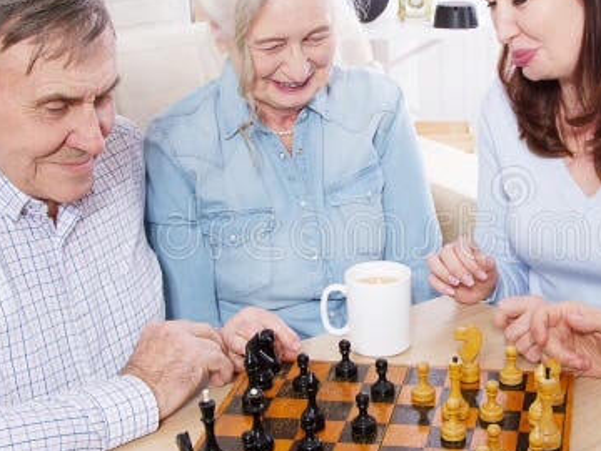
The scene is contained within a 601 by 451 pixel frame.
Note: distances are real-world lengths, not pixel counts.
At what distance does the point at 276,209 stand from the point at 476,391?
77 cm

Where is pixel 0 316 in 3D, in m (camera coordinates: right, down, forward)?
(-0.42, 0.13, 1.56)

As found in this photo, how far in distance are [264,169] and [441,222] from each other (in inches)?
27.3

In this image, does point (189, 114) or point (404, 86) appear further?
point (404, 86)

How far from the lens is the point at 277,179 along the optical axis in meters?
2.06

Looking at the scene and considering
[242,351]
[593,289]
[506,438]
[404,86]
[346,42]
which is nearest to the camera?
[506,438]

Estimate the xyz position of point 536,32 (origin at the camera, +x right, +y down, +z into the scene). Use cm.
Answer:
(41, -34, 185)

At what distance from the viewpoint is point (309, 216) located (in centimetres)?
206

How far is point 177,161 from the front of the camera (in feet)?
6.58

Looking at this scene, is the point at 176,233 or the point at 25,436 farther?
the point at 176,233

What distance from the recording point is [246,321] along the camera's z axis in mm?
1621

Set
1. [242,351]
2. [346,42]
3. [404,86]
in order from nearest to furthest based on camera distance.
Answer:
[242,351]
[346,42]
[404,86]

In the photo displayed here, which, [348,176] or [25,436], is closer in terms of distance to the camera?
[25,436]

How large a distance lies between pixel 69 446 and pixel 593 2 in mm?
1132

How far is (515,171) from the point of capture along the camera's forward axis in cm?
193

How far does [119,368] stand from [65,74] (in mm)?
491

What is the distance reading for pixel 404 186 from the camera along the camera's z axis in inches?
84.0

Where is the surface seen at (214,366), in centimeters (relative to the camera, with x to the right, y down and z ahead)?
(-12, 19, 148)

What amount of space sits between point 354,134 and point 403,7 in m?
1.75

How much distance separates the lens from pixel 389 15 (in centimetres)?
364

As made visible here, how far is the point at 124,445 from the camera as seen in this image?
137 centimetres

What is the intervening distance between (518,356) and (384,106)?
0.75 m

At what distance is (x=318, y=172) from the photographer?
2065 millimetres
